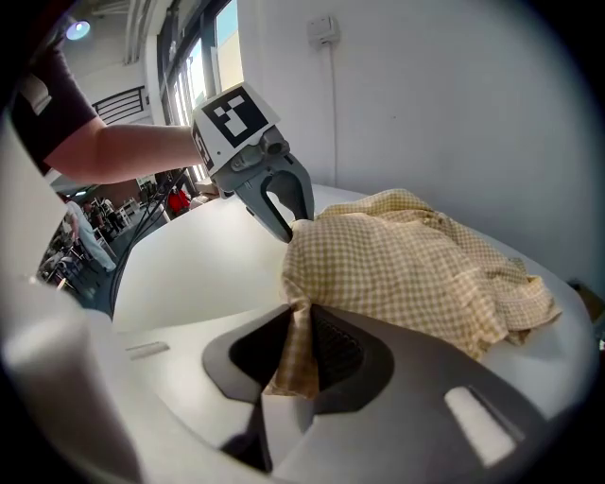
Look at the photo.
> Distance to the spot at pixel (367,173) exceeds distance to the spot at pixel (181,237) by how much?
9.9cm.
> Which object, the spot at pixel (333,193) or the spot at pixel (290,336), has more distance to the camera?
The spot at pixel (333,193).
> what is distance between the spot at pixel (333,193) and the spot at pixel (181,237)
42.1cm.
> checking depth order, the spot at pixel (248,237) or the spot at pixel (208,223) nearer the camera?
The spot at pixel (248,237).
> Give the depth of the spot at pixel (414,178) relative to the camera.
30.7cm.
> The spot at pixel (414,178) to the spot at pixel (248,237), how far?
43.0cm.
